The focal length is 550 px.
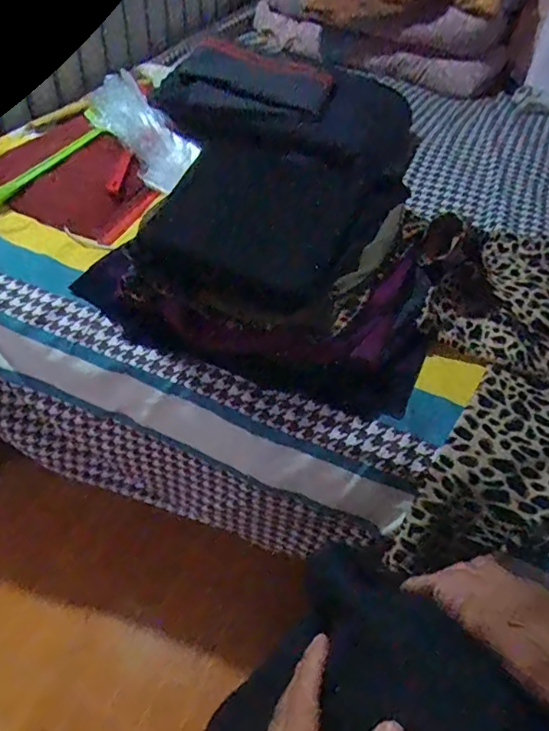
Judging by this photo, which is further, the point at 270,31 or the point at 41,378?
the point at 270,31

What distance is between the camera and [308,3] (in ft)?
4.274

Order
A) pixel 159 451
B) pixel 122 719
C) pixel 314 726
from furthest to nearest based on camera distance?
pixel 122 719
pixel 159 451
pixel 314 726

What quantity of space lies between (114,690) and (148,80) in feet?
3.699

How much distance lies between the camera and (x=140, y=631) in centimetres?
99.4

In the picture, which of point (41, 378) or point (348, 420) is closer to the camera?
point (348, 420)

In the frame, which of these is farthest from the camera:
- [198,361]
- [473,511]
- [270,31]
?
[270,31]

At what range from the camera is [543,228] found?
0.962 meters

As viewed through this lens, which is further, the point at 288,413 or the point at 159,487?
the point at 159,487

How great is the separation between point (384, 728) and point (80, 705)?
814 mm

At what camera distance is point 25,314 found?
30.15 inches

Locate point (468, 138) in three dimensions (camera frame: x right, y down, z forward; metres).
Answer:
(0.387, -0.455, 1.101)

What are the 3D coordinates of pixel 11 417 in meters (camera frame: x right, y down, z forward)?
(-0.421, 0.083, 0.880)

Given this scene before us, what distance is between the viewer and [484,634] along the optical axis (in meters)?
0.356

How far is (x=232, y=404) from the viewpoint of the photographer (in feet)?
2.354

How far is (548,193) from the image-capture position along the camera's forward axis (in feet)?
3.468

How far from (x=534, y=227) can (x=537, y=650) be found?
79.3 cm

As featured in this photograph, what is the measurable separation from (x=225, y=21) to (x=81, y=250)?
90.4 cm

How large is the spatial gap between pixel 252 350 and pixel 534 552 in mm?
411

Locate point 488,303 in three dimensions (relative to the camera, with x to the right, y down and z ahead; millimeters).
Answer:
(291, -84, 751)

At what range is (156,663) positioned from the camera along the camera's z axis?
95.9 cm

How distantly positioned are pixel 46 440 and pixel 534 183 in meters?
1.007

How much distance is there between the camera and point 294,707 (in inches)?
14.08
